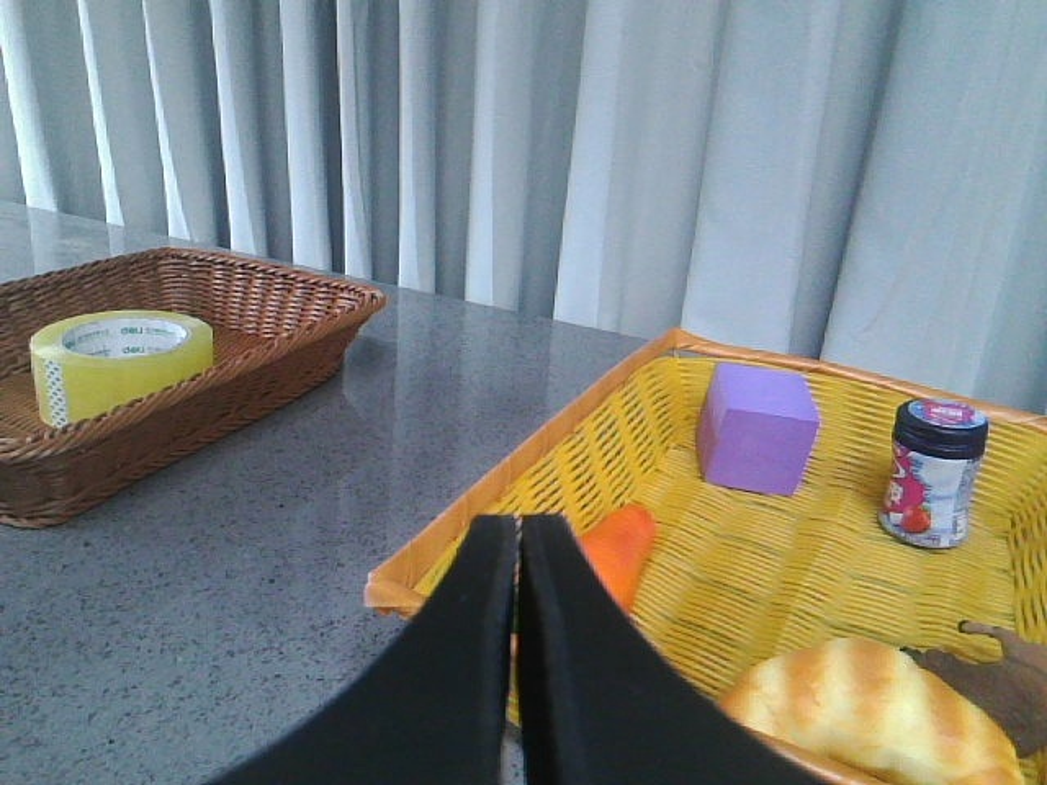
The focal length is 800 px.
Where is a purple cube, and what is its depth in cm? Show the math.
Pixel: (758, 424)
Endpoints: (748, 490), (767, 369)
Size in pixels = √((767 - 748)² + (490 - 369)²) = 122 px
Actual size ≈ 8.2 cm
Distance from the camera = focal length × actual size / size in pixels = 800 × 8.2 / 122 = 53.8 cm
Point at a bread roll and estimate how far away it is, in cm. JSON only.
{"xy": [848, 699], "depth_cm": 29.8}
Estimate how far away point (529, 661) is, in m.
0.08
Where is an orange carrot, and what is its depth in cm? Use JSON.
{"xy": [615, 547], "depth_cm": 39.3}
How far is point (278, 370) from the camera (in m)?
0.56
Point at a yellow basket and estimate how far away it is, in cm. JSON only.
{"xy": [754, 576], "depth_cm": 44.0}
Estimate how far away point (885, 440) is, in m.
0.55
